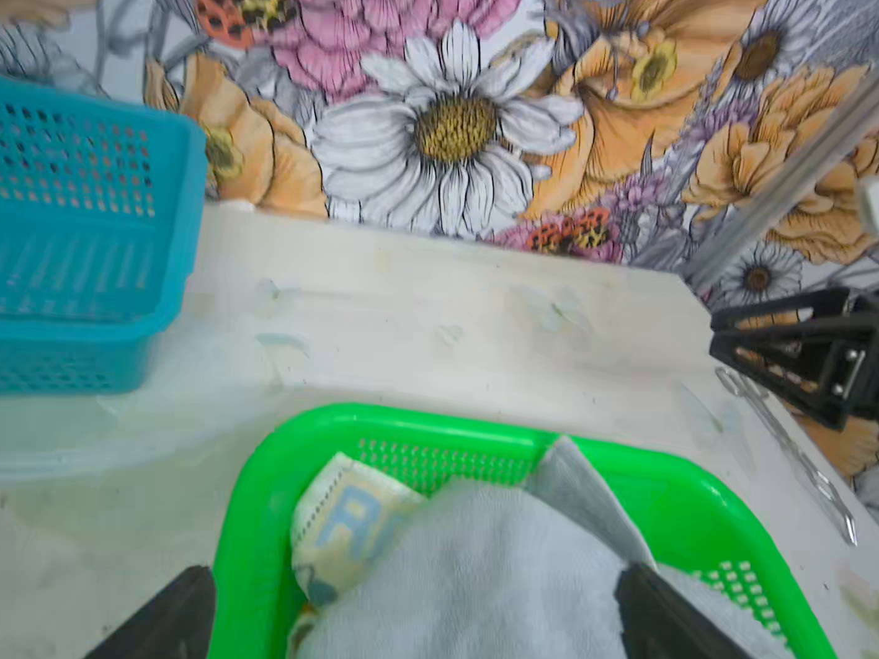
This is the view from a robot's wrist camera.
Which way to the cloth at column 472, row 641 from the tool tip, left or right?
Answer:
For the cloth at column 472, row 641, it's right.
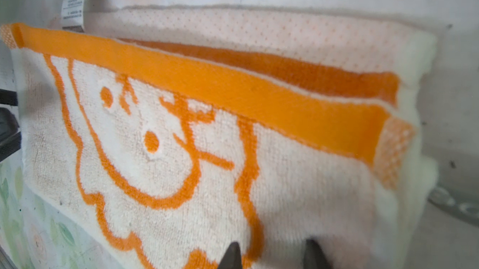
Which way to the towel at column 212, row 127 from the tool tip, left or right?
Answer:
For the towel at column 212, row 127, it's left.
